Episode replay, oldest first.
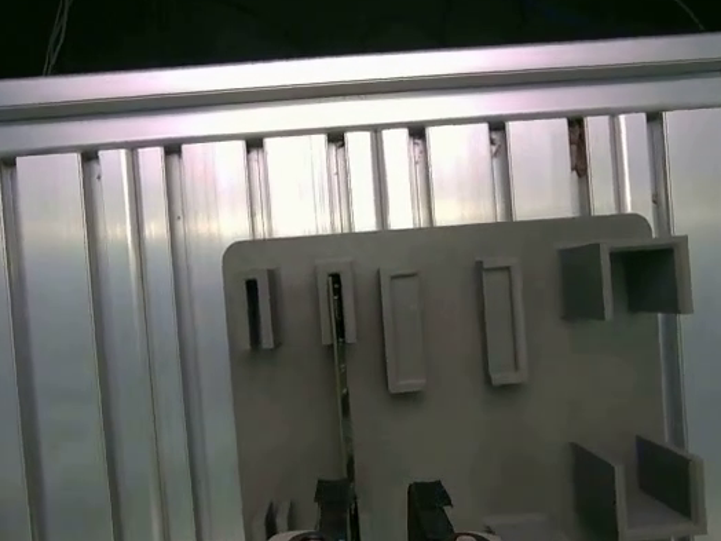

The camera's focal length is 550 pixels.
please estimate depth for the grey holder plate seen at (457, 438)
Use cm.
25.8 cm

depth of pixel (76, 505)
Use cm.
25.5 cm

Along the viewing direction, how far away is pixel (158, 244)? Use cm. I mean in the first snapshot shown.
26.3 cm

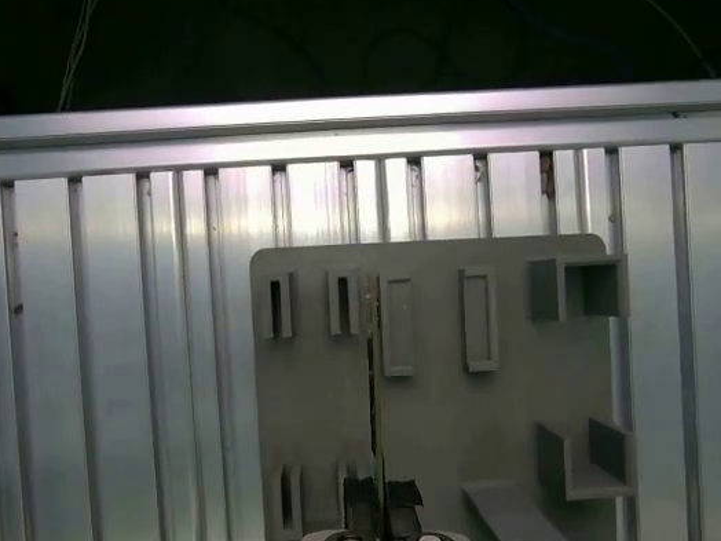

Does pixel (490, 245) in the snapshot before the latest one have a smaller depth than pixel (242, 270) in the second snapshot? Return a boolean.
true

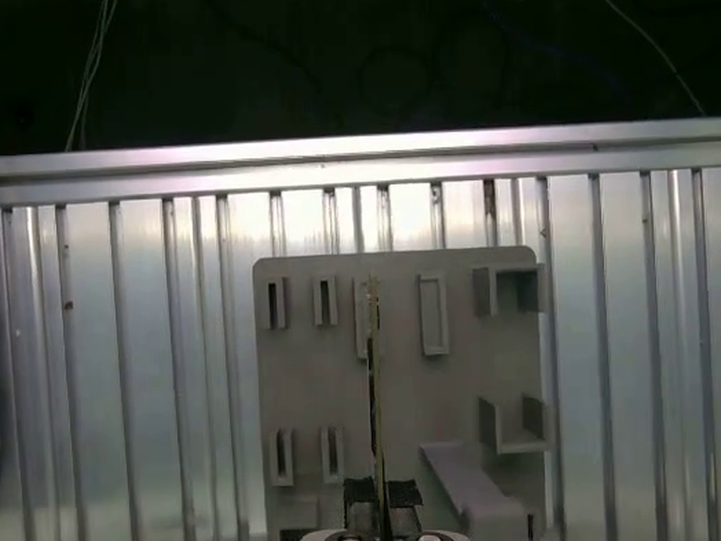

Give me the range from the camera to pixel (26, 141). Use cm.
120.9 cm

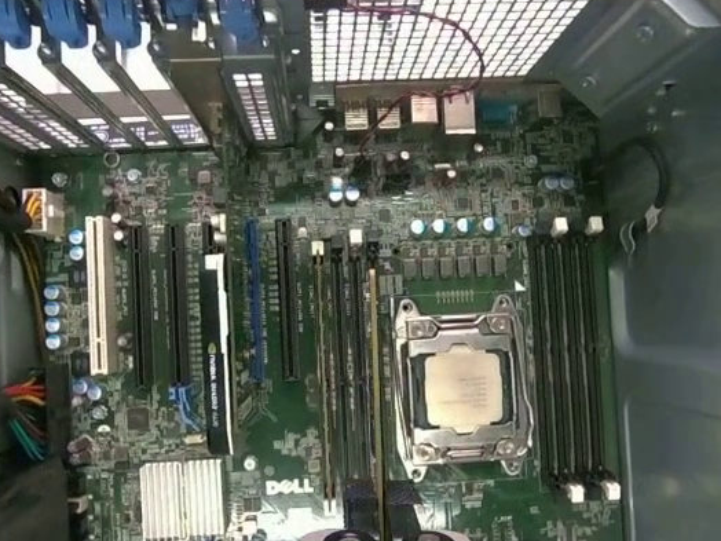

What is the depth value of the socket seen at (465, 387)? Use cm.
30.3 cm

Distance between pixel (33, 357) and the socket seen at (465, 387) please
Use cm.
23.7 cm

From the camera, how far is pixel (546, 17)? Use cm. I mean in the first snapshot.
113.4 cm

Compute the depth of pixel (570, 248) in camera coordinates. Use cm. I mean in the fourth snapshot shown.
31.6 cm

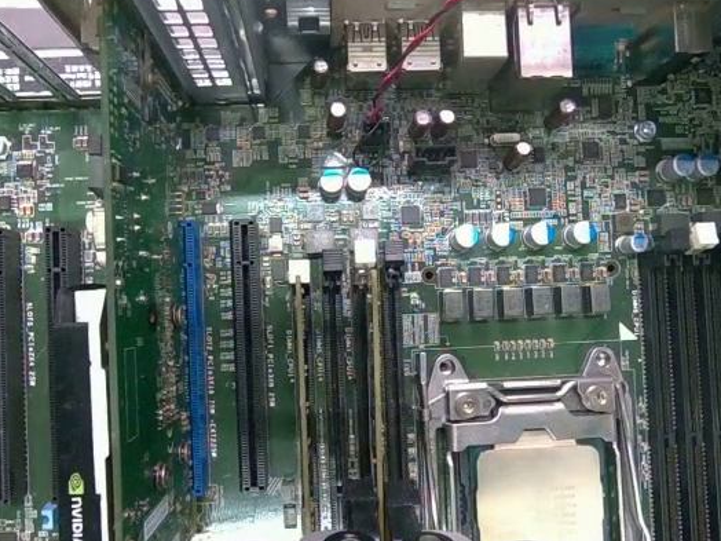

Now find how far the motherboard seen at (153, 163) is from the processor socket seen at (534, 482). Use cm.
15.7 cm

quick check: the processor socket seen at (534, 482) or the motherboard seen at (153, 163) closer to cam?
the motherboard

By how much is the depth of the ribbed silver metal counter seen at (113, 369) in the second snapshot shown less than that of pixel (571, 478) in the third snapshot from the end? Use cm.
9.3 cm

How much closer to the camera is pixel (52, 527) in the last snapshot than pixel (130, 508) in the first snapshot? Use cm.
8.6 cm

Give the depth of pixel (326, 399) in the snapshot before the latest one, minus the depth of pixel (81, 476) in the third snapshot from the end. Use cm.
-8.9 cm

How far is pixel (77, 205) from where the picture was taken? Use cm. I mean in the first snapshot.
26.1 cm

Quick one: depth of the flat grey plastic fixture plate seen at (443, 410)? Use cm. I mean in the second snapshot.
31.3 cm

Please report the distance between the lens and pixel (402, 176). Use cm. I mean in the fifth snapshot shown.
19.4 cm

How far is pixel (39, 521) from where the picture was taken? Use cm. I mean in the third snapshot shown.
38.8 cm

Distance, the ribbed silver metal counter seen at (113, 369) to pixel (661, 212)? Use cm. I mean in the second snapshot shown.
34.0 cm

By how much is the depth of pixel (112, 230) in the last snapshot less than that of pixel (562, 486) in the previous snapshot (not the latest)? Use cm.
18.1 cm

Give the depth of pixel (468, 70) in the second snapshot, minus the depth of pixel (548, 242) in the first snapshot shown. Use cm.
91.4 cm

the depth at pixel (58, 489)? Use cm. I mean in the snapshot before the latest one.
26.0 cm

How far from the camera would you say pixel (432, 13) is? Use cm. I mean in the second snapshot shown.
117.7 cm

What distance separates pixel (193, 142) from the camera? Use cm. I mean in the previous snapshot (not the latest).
30.1 cm

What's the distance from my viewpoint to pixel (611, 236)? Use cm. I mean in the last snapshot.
19.8 cm

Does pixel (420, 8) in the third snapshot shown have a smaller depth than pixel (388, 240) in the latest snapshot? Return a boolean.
false

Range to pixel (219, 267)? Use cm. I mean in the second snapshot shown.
32.1 cm

